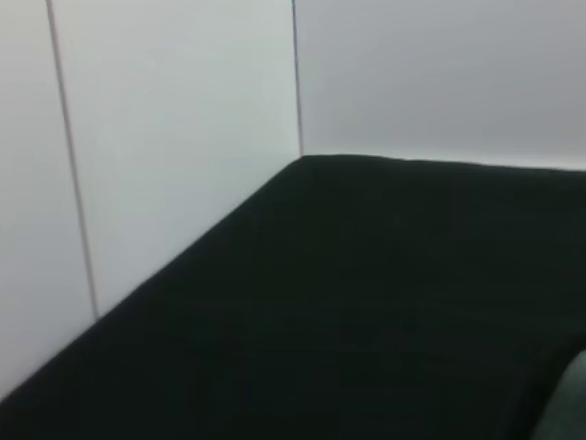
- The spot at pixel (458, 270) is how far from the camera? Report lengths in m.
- 0.59 metres
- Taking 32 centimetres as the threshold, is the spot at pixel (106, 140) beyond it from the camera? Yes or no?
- yes
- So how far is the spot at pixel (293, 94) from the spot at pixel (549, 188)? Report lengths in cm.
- 27 centimetres
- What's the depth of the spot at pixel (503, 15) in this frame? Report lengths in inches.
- 31 inches
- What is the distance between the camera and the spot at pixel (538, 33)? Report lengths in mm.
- 785 millimetres
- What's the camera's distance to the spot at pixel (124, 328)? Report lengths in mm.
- 540 millimetres
